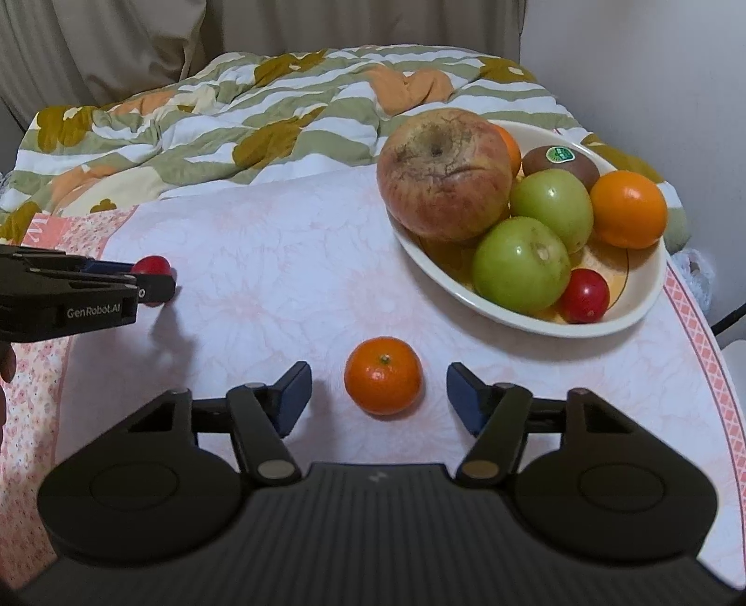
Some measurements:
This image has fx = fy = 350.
1. Should the red tomato at [584, 296] be slid right or left to be centred horizontally, assuming the camera doesn't move?
left
2. For the mandarin, the stationary target, which direction must the red tomato at [584, 296] be moved horizontally in the image?
left
3. one word, left or right: which side of the mandarin is the cream oval bowl at [521, 321] on in the picture?
right
4. When the large wrinkled apple is moved to the red tomato at [584, 296], does it go right or left in the photo?
right
5. Is the mandarin narrower than 5 centimetres or not?
Yep.
